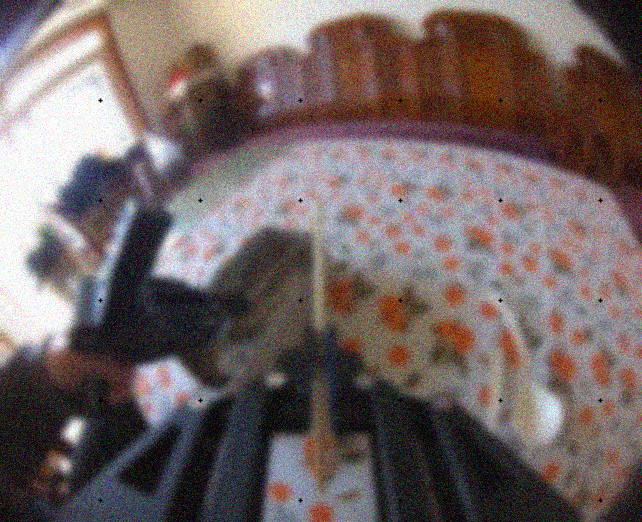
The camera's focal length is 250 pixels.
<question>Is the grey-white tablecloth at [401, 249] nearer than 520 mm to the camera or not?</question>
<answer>Yes</answer>
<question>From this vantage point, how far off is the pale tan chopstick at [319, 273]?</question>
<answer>152 mm</answer>
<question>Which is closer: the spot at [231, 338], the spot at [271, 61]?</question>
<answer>The spot at [231, 338]</answer>
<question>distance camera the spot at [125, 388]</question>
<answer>153 mm</answer>
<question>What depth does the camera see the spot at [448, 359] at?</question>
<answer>202 mm</answer>
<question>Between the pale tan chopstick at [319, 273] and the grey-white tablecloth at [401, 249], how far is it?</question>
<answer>199 mm</answer>
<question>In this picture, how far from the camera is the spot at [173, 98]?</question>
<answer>1384 mm</answer>
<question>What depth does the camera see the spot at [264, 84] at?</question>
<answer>1371 mm</answer>
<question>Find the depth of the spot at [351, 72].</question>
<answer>1033 mm</answer>
